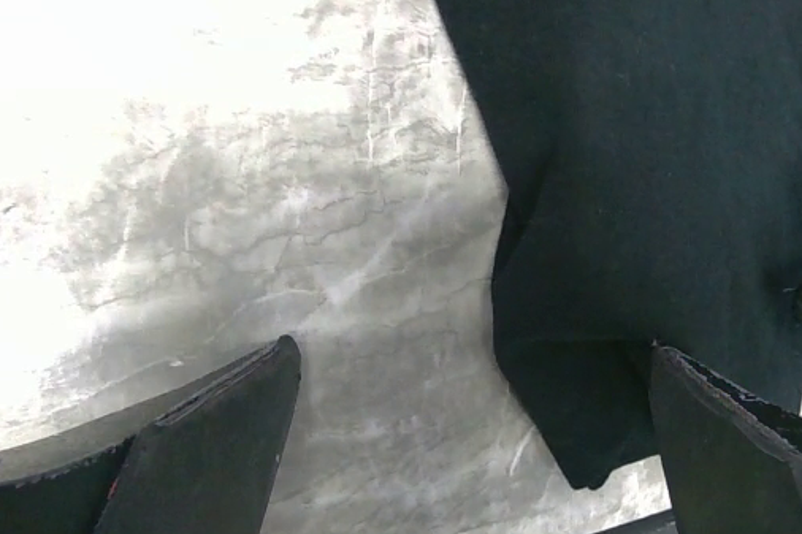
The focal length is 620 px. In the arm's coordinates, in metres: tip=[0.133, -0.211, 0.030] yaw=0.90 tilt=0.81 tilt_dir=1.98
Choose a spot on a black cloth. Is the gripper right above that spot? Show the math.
Black cloth: at (717, 84)
Spot straight below the gripper: (438, 335)
Error right in the image ≈ 0.088 m
Error up in the image ≈ 0.071 m
Image right, in the arm's axes = (cos(yaw), sin(yaw)) = (cos(0.90), sin(0.90)) = (0.622, 0.783)
Image up, in the arm's axes = (-sin(yaw), cos(yaw)) = (-0.783, 0.622)
Move = error right * image right + error up * image up = 0.088 * (0.622, 0.783) + 0.071 * (-0.783, 0.622) = (-0.001, 0.113) m
Target = tip + move = (0.133, -0.211) + (-0.001, 0.113) = (0.132, -0.098) m
Length of the move = sqrt((-0.001)^2 + 0.113^2) = 0.113 m
Lined up (within 0.02 m)? 0.113 >= 0.02, so no
